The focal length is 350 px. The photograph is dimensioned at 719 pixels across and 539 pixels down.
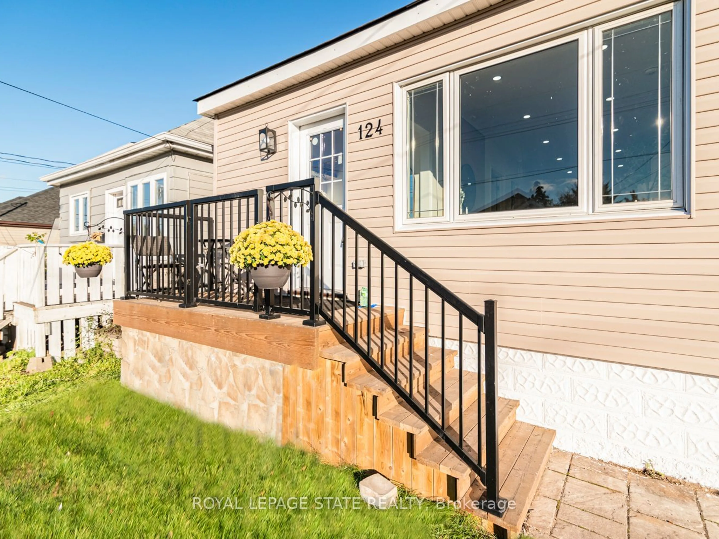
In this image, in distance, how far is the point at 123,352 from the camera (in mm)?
4011

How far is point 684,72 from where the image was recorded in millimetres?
2516

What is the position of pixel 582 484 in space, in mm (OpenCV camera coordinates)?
(1538, 1480, 2459)

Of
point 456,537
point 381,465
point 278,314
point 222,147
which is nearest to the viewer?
point 456,537

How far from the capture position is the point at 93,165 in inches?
317

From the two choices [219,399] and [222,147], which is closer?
[219,399]

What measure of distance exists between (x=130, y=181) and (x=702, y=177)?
355 inches

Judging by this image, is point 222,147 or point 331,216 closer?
point 331,216

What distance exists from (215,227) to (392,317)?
1826 mm

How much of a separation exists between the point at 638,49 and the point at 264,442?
4163mm

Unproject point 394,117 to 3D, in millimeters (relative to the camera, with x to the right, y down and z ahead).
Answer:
(357, -1589, 3684)

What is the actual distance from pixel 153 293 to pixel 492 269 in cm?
354

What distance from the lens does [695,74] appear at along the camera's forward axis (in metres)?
2.46

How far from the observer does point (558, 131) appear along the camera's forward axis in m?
2.98

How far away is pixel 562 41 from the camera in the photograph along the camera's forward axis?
9.61 ft

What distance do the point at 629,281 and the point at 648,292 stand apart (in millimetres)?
131

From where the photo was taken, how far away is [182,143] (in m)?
6.56

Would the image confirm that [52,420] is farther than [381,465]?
Yes

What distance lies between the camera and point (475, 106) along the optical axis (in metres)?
3.34

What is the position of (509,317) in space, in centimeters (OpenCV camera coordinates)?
(131, 42, 312)

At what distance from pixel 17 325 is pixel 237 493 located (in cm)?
556

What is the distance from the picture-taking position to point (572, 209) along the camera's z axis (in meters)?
2.87

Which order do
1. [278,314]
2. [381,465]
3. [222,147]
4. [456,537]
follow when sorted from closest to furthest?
[456,537] → [381,465] → [278,314] → [222,147]
